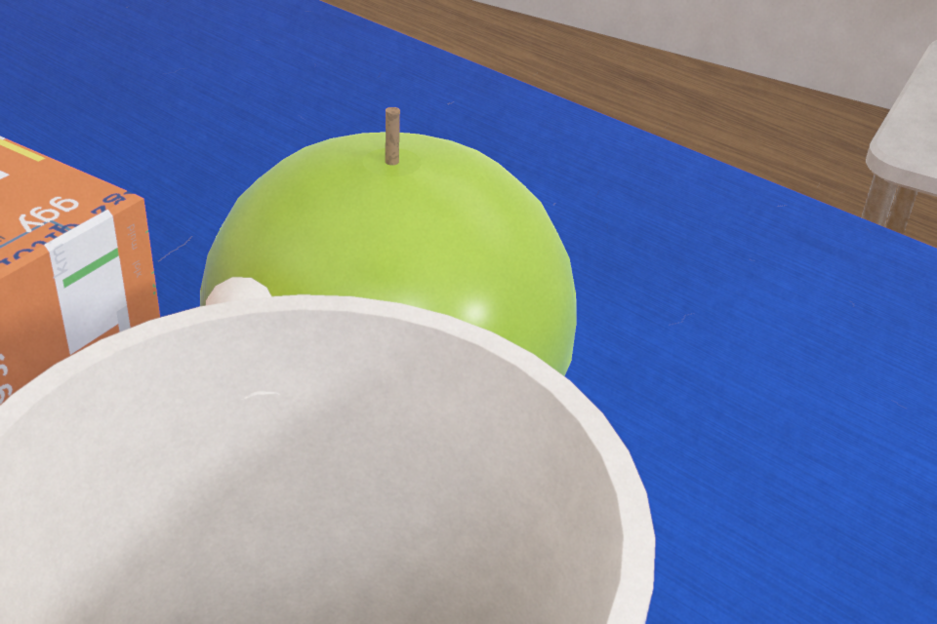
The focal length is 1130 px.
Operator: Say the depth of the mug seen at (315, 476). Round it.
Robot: 6 inches
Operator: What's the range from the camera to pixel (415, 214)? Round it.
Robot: 8 inches
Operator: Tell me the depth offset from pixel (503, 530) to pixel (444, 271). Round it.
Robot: 2 inches
